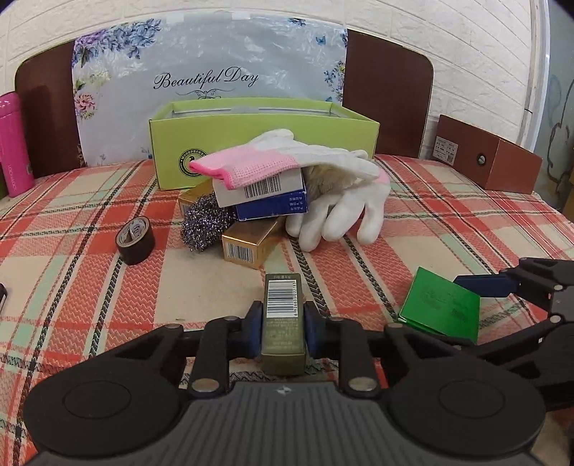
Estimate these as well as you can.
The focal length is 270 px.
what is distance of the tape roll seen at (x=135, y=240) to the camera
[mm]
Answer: About 191 mm from the camera.
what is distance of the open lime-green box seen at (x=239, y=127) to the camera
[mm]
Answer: About 266 mm from the camera.
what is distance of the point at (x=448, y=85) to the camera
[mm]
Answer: About 450 mm from the camera.
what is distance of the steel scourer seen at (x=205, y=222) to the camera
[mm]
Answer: About 191 mm from the camera.
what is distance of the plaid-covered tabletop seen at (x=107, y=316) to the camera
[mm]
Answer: About 149 mm from the camera.
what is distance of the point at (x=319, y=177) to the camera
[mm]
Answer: About 239 mm from the camera.
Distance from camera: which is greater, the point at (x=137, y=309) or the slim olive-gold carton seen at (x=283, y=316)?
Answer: The more distant is the point at (x=137, y=309).
